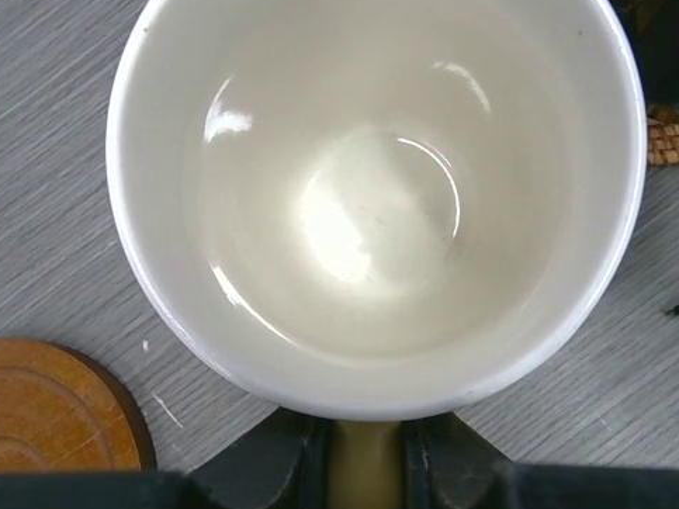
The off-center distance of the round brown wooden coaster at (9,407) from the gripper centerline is 12.7 centimetres to the left.
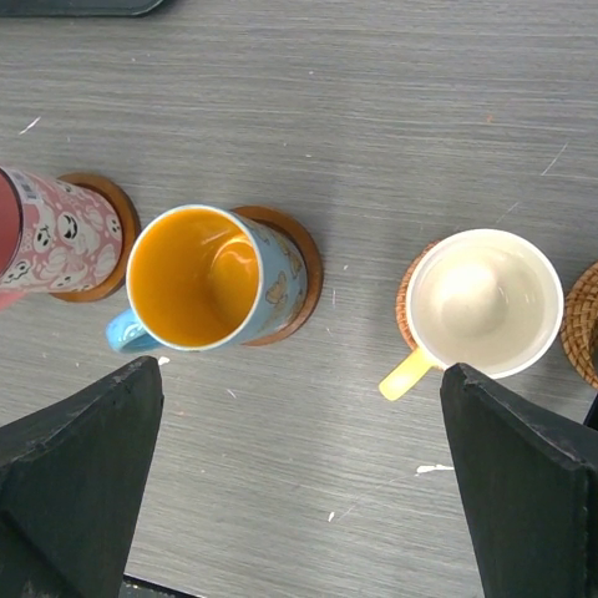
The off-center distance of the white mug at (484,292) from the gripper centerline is 12.4 centimetres to the right.
